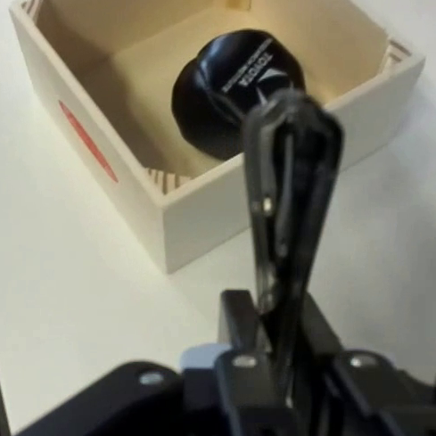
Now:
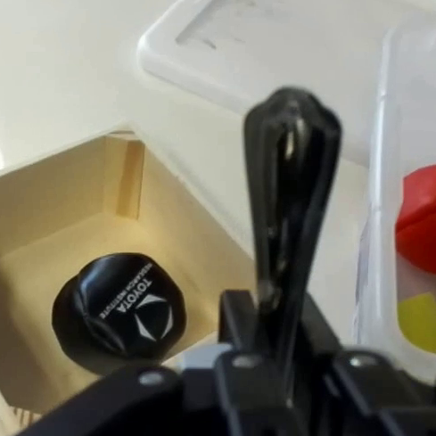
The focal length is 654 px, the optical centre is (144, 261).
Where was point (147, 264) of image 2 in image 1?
[267, 39]
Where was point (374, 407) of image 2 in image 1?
on the gripper
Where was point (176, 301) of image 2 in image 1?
[297, 76]
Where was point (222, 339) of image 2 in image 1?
on the gripper
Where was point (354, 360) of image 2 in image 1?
on the gripper
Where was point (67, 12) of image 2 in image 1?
out of view
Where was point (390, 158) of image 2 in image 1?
out of view
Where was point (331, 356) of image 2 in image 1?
on the gripper
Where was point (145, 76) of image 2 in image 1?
out of view
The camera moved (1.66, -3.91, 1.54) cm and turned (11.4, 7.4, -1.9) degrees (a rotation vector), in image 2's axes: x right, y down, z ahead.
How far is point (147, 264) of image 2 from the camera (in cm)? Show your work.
Same point in image 1: (267, 39)
Lens distortion: small
With the camera's turn undone = (267, 39) rotated by (-11.4, -7.4, 1.9) degrees = (182, 182)
Parallax in y = 182 - 264 = -82 px
Pixels from centre = 182 - 261 = -79 px
Depth = (focal length × move down - pixels from centre × move ahead) / parallax = (654 × (-3.91) - (-79) × 1.54) / (-82) = (-2557.14 - (-121.66)) / (-82) = -2435.48 / (-82) = 29.7 cm
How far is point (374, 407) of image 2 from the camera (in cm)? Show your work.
Same point in image 1: it moves with the camera, so can't triangulate
Depth by eye ≈ 10.8 cm
